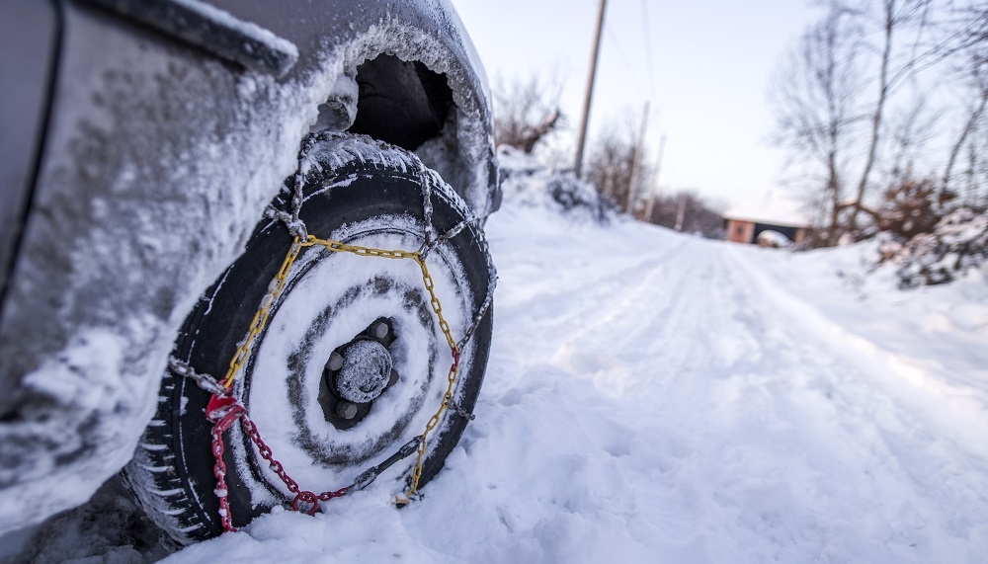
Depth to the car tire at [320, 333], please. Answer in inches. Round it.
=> approximately 34 inches
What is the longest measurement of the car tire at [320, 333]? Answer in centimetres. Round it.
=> approximately 64 centimetres
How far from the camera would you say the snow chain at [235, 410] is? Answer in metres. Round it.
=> approximately 0.75 metres
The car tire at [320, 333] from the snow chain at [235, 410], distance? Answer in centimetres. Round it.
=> approximately 16 centimetres
